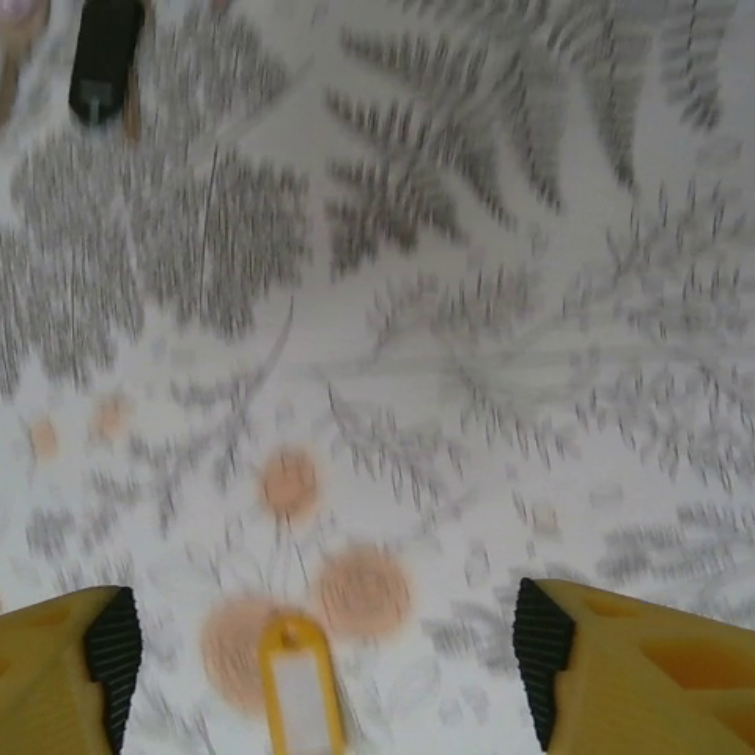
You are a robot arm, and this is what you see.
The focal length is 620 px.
Estimate the distance from the fingertips to the yellow tag located at x=294, y=661.
=> around 105 millimetres
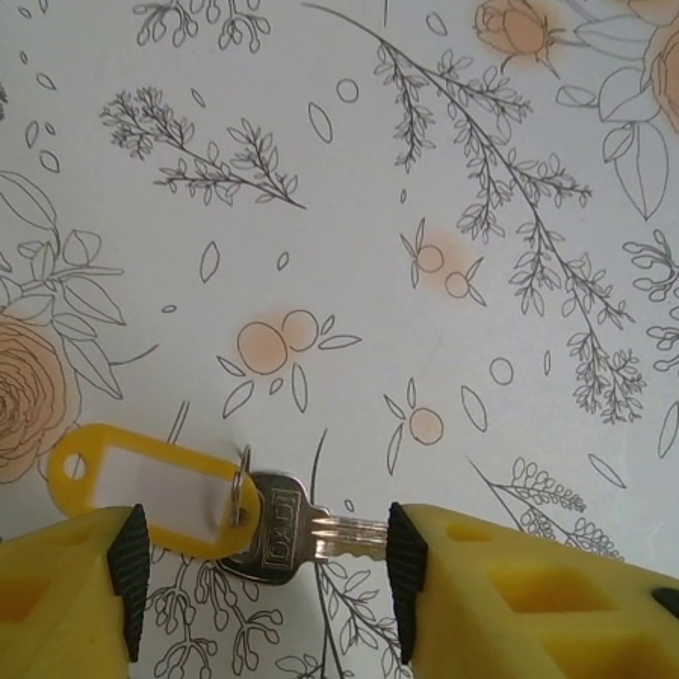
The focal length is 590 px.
Estimate the distance from the fingertips to the key located at x=298, y=531.
=> around 42 millimetres
